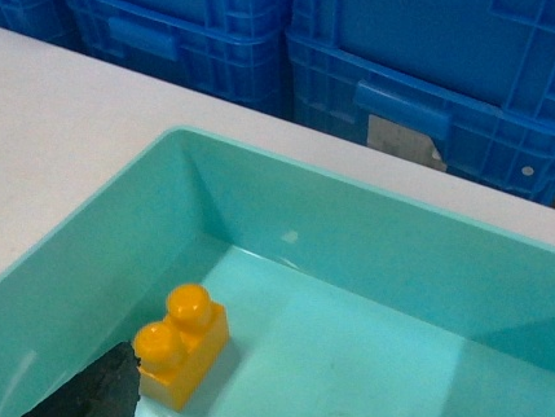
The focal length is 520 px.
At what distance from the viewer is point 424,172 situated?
1.596 feet

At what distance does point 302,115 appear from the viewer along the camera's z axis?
635 mm

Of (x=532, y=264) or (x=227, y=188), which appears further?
(x=227, y=188)

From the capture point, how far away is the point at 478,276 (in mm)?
317

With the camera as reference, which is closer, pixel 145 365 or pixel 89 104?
pixel 145 365

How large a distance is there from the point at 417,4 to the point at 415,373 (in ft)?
1.05

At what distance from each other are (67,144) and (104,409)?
493mm

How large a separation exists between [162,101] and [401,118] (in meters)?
0.26

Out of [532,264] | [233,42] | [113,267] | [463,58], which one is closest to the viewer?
[532,264]

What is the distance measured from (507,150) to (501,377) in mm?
240

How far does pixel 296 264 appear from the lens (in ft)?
1.29

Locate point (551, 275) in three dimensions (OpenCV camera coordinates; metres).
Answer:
(0.158, 0.038, 0.290)

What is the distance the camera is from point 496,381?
12.87 inches

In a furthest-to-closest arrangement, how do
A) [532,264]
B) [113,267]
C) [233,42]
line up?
[233,42]
[113,267]
[532,264]

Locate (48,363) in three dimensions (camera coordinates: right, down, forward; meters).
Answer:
(-0.140, 0.095, 0.319)

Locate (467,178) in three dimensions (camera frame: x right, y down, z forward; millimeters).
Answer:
(196, -31, 533)

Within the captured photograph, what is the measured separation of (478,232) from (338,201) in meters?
0.09

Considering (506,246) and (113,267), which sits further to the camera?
(113,267)

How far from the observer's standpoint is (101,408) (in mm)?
82

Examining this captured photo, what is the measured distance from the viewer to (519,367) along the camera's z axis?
0.33 metres

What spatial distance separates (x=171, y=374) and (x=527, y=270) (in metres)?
0.22

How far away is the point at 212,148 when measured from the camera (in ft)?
1.19

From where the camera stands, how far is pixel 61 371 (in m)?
0.33
